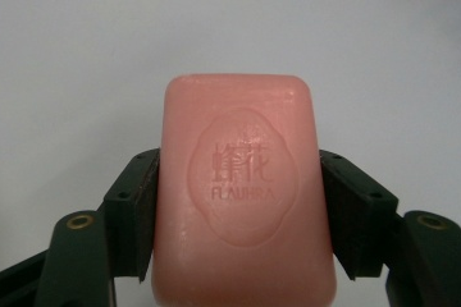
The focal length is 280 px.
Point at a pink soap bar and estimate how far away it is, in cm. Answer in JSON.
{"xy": [242, 252], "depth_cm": 7.0}
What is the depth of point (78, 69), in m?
0.189
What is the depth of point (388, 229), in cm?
6.6
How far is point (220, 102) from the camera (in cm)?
8.1
